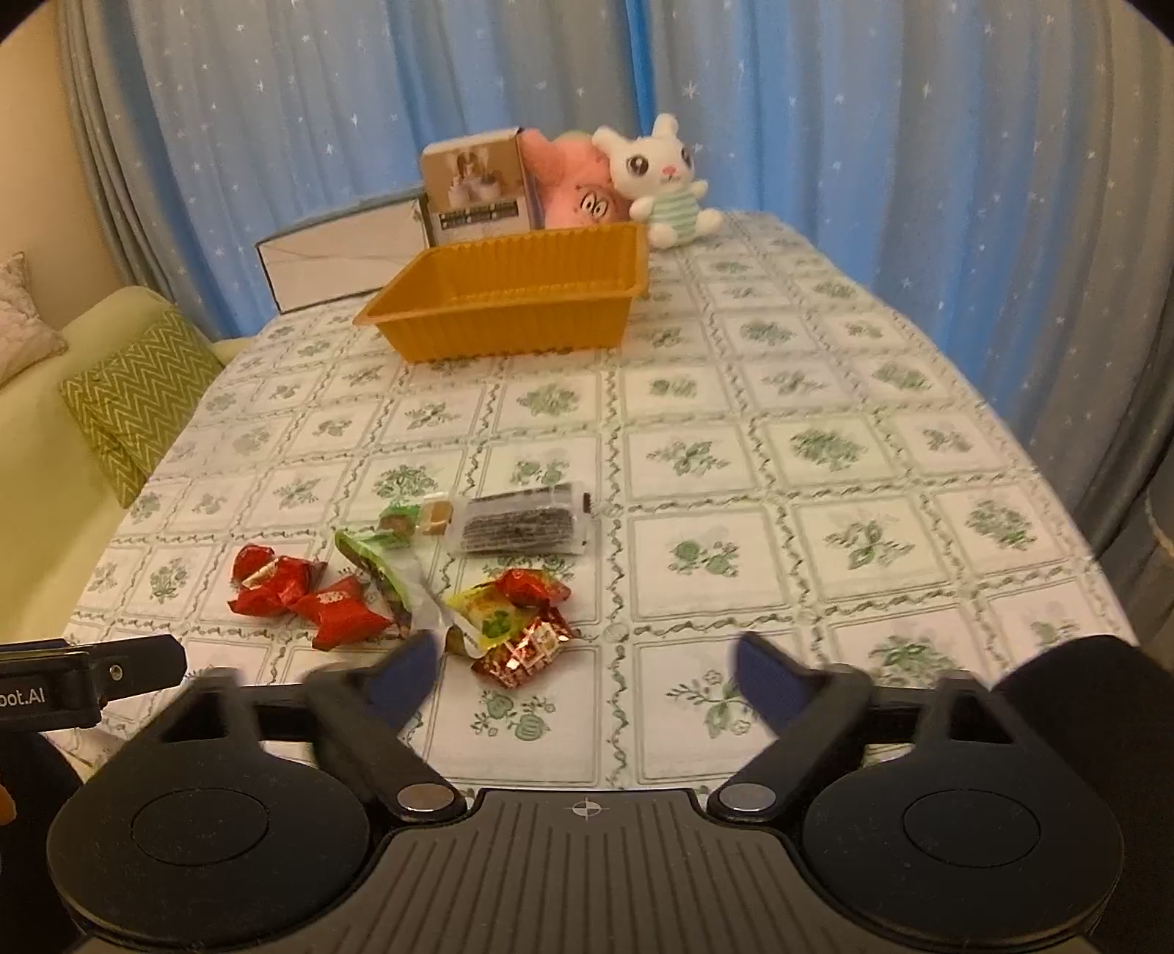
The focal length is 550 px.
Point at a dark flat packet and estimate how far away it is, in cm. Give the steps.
Location: (523, 519)
Edges: (449, 520), (581, 518)
Span in the image = √((581 − 449)² + (520 − 518)²) = 132 px
Real span ≈ 8.2 cm
Depth = focal length × real span / span in the image = 550 × 8.2 / 132 = 34.2 cm
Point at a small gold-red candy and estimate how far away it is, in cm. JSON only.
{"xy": [533, 650], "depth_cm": 26.3}
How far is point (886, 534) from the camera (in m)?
0.298
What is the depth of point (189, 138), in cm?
88.1
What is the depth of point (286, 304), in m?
0.719
